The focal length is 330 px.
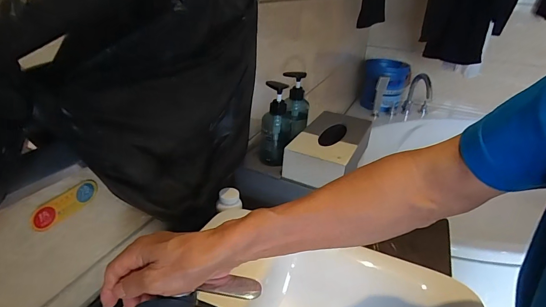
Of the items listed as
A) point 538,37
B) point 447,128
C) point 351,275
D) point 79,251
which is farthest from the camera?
point 447,128

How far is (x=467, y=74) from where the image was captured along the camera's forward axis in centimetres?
141.2

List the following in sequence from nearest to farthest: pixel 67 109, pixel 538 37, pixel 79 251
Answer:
1. pixel 67 109
2. pixel 79 251
3. pixel 538 37

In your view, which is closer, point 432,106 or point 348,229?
point 348,229

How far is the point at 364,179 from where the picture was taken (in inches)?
13.05

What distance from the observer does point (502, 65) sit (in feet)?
5.269

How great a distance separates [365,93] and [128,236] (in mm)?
1792

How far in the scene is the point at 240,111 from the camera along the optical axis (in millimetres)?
581

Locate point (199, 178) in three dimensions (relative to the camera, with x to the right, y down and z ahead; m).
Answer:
(-0.119, 0.040, 0.528)

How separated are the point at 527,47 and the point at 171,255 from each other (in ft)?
6.066

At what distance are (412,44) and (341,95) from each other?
0.527 metres

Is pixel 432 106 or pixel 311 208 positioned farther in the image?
pixel 432 106

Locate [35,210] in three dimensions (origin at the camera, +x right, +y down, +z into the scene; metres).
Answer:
(-0.241, 0.058, 0.331)

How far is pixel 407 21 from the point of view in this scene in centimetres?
190.8

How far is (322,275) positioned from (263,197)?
21.1 cm

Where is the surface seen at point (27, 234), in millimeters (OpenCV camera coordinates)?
(-249, 82, 331)

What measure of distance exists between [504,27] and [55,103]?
1.757m

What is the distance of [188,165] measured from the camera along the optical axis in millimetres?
488

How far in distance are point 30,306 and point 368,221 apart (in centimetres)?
37.3

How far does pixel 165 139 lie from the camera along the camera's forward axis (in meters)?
0.404

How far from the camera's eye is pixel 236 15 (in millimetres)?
463

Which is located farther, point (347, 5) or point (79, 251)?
point (347, 5)

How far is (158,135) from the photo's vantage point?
387mm
